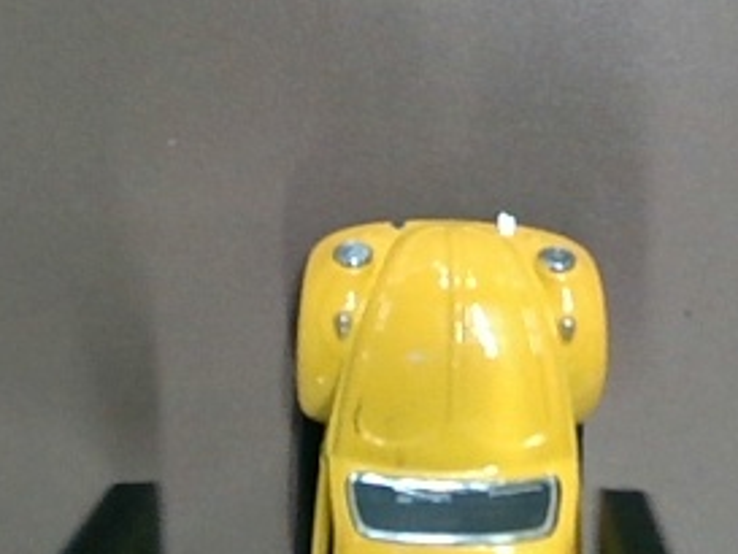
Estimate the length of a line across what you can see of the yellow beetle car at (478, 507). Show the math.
Actual span: about 3.6 cm
Endpoints: (315, 505), (579, 509)
Span in pixels = sqrt((579 - 315)^2 + (509 - 505)^2) = 264 px
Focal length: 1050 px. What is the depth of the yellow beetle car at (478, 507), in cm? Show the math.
Distance from the camera = focal length * actual span / span in pixels = 1050 * 3.6 / 264 = 14.3 cm
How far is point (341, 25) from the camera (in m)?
0.17
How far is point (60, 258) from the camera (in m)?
0.17
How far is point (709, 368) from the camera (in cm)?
17.6
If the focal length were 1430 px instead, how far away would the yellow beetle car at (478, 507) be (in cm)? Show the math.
Distance from the camera = focal length * actual span / span in pixels = 1430 * 3.6 / 264 = 19.5 cm
